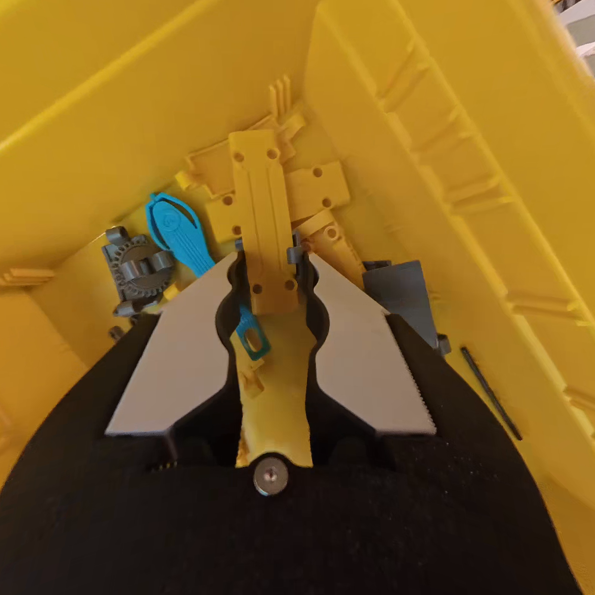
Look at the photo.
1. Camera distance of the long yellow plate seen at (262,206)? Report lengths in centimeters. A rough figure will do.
roughly 14cm
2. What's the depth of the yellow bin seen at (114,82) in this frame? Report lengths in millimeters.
roughly 81mm
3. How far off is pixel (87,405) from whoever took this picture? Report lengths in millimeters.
roughly 66mm
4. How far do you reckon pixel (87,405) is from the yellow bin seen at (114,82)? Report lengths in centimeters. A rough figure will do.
roughly 9cm
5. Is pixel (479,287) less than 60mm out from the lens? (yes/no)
no
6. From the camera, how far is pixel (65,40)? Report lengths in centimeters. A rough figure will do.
roughly 7cm
